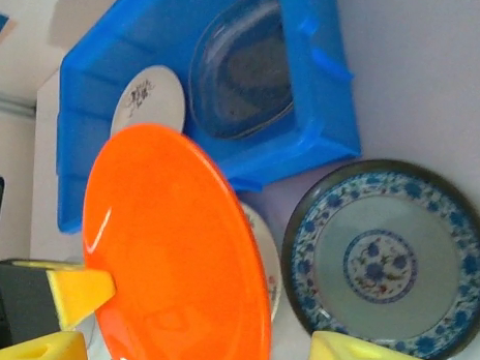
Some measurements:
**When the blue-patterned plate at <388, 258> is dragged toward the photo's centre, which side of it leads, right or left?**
left

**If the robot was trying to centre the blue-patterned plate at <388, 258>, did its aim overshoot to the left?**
yes

